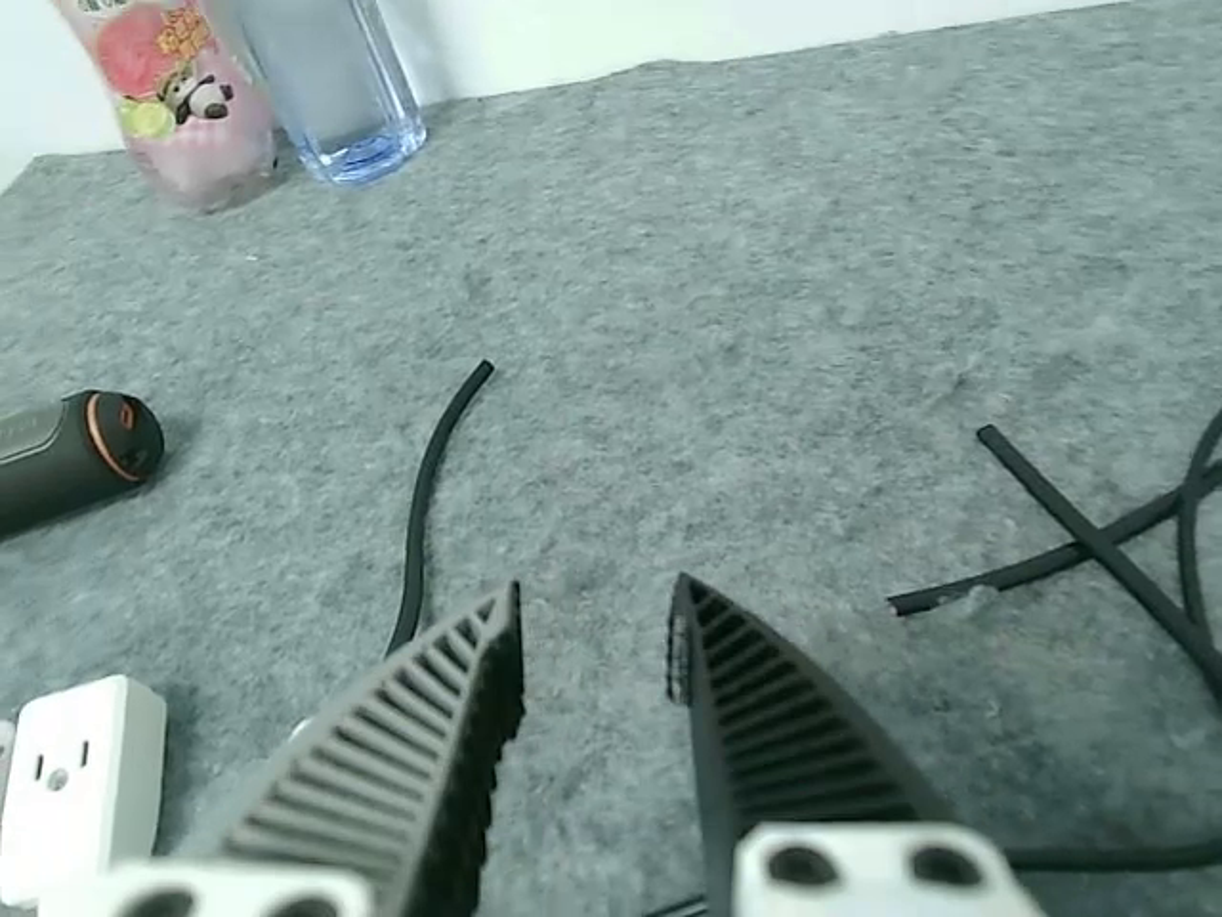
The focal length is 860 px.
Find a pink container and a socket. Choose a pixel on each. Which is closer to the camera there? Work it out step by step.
Pink container: pixel (182, 86), depth: about 37.7 cm
Socket: pixel (79, 784), depth: about 20.5 cm
Depths: 20.5 < 37.7
Closer to the camera: socket
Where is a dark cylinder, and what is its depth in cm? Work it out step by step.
Position in the image: (67, 461)
Edge pixels: (54, 403), (88, 506)
Apparent size = sqrt((88 - 54)^2 + (506 - 403)^2) = 108 px
True size: about 3.6 cm
Depth = focal length * true size / apparent size = 860 * 3.6 / 108 = 28.7 cm
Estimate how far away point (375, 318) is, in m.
0.34
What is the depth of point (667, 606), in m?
0.22
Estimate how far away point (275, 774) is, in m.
0.09
